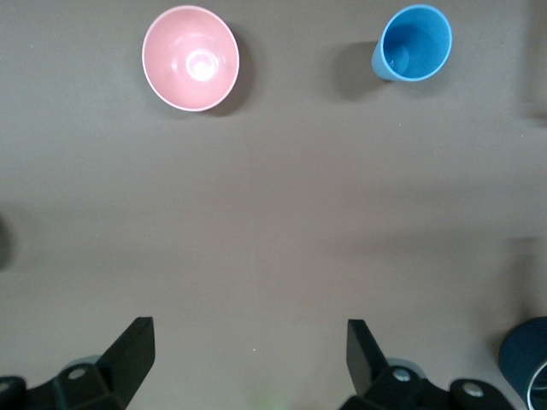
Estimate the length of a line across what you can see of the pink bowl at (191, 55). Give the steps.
True size ~ 13.5 cm
Opposite edges: (142, 58), (238, 58)
Size in the image = 238 - 142 = 96 px
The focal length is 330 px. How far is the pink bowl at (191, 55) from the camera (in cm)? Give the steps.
Depth = focal length * true size / size in the image = 330 * 13.5 / 96 = 46.4 cm
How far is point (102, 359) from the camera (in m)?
0.115
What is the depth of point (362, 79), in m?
0.499
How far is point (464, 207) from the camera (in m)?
0.536
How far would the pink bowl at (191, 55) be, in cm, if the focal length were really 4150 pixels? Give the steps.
Depth = focal length * true size / size in the image = 4150 * 13.5 / 96 = 583.6 cm
